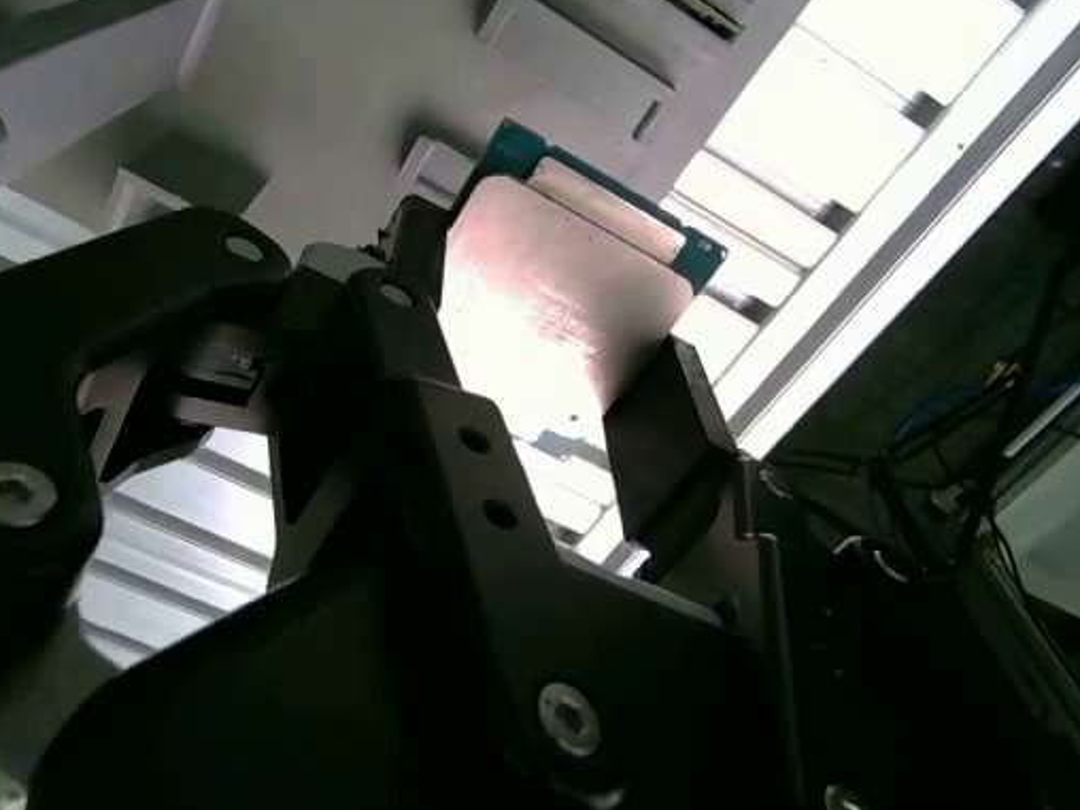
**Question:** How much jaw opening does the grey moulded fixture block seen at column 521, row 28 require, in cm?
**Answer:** Around 1.7 centimeters.

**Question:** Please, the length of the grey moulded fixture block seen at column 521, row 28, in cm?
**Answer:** Around 5.5 centimeters.

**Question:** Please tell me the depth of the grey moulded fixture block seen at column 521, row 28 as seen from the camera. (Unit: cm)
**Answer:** Around 22.7 centimeters.

